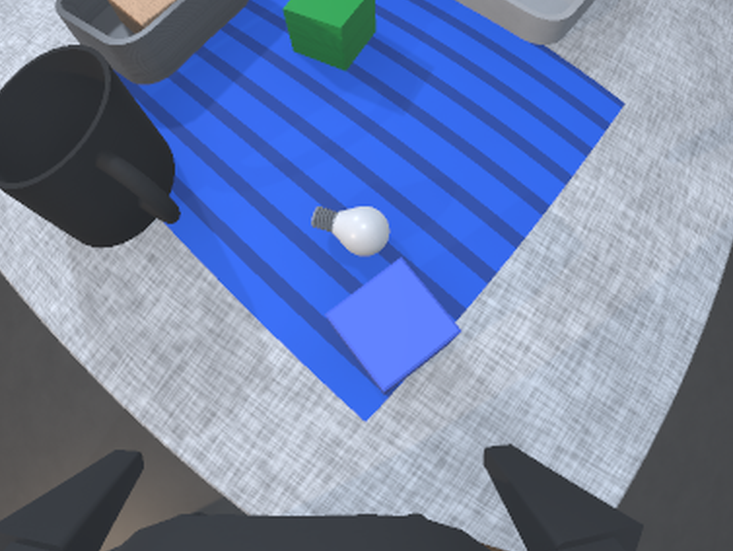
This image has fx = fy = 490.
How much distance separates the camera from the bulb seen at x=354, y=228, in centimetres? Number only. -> 24.0
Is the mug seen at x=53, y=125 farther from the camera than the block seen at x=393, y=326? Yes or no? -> yes
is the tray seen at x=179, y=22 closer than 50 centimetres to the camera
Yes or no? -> yes
